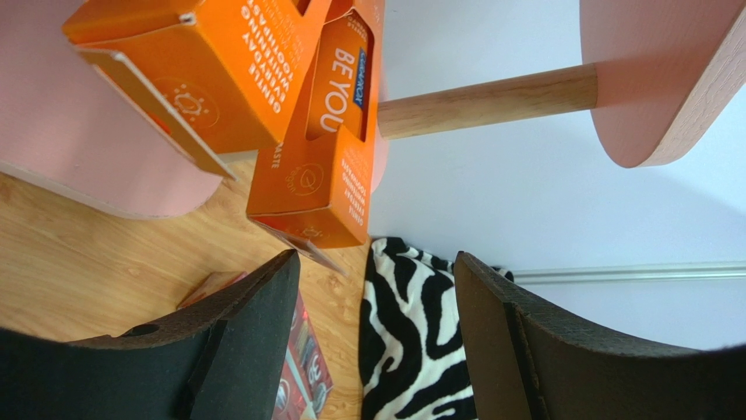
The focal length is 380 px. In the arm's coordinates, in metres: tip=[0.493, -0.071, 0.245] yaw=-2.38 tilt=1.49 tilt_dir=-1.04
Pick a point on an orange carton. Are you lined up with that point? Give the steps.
Orange carton: at (203, 60)
Going straight down, the gripper lands at: (3, 300)
Error right in the image ≈ -0.093 m (measured in the arm's xy plane; from this camera angle, the point appears right of the landing spot)
Error up in the image ≈ 0.014 m
Image right, in the arm's axes = (cos(yaw), sin(yaw)) = (cos(-2.38), sin(-2.38)) = (-0.724, -0.690)
Image up, in the arm's axes = (-sin(yaw), cos(yaw)) = (0.690, -0.724)
Move = error right × image right + error up × image up = -0.093 × (-0.724, -0.690) + 0.014 × (0.690, -0.724) = (0.077, 0.054) m
Goal = tip + move = (0.493, -0.071) + (0.077, 0.054) = (0.570, -0.017) m
Length of the move = √(0.077² + 0.054²) = 0.094 m
Lined up (within 0.02 m)? 0.094 ≥ 0.02, so no
